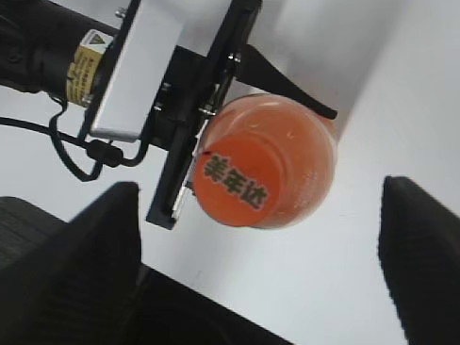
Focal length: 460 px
- sideways move to the cap at <236, 178>: 0.7 cm to the left
- the cap at <236, 178> offset from the gripper tips along pointing direction: 2.3 cm
